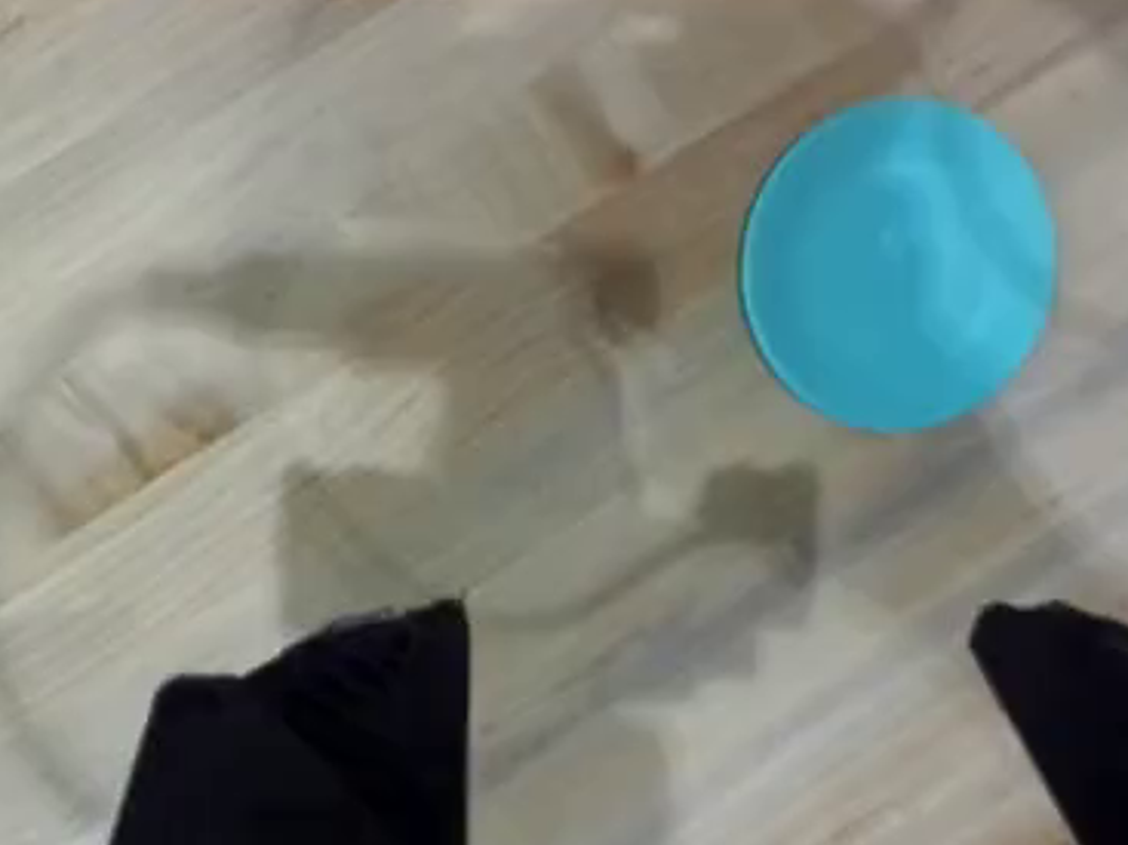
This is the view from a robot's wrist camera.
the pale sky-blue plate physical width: 4.5 in.
